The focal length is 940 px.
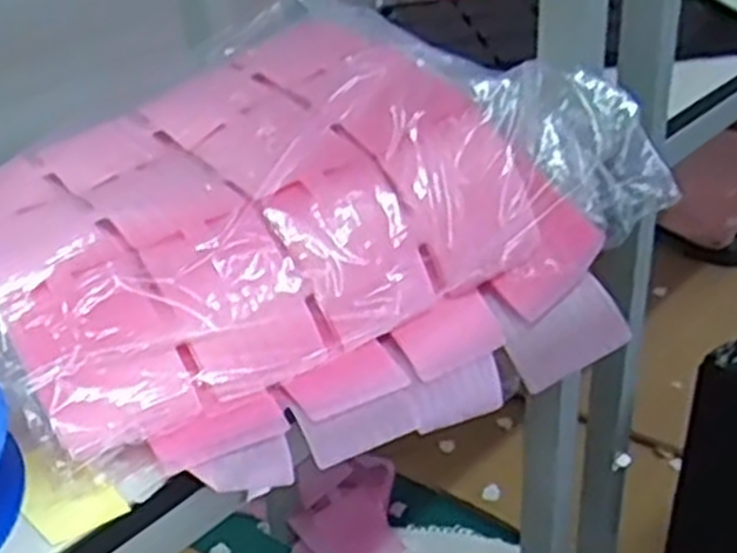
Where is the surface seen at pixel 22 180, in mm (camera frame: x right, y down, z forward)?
(-229, -64, 609)

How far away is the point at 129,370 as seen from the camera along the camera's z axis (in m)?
0.47

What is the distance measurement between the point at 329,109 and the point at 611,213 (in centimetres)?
18.5

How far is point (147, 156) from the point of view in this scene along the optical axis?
620 millimetres

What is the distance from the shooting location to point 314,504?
1.05 meters

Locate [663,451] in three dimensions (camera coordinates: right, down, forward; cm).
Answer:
(35.0, 21.2, 116.4)

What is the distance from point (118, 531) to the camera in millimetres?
437

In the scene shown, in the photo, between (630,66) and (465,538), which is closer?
(630,66)

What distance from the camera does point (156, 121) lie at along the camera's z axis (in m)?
0.67

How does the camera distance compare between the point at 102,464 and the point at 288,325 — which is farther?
the point at 288,325

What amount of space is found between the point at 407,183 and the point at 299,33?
181mm

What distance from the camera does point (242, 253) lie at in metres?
0.52

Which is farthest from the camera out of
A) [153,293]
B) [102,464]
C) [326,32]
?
[326,32]

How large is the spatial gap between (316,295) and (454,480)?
0.67 meters

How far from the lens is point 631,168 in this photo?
0.57 meters

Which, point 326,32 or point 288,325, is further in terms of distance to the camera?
point 326,32

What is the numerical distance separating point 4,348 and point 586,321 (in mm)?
353

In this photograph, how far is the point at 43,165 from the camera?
0.63 metres

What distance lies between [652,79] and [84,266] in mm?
458

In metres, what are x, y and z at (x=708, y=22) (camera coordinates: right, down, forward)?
(0.352, -0.263, 1.069)

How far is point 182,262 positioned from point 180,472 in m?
0.12

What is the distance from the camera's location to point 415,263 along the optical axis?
55.9cm

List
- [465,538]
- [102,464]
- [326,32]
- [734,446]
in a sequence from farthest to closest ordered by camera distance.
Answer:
[465,538] > [734,446] > [326,32] > [102,464]
